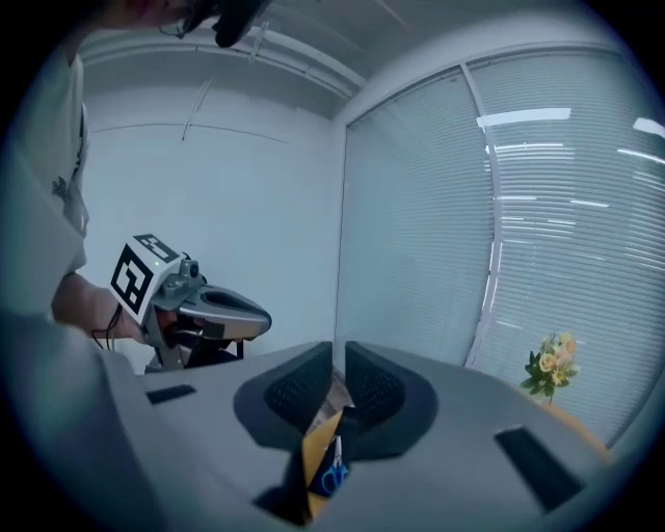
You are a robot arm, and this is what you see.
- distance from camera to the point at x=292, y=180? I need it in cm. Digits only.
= 129.4
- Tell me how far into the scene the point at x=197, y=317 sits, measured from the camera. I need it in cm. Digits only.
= 12.6
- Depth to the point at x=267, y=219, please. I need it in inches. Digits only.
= 47.9
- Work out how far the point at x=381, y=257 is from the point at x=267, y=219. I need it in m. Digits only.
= 0.949
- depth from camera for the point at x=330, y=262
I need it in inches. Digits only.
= 57.9
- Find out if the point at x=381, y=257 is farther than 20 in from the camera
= Yep.
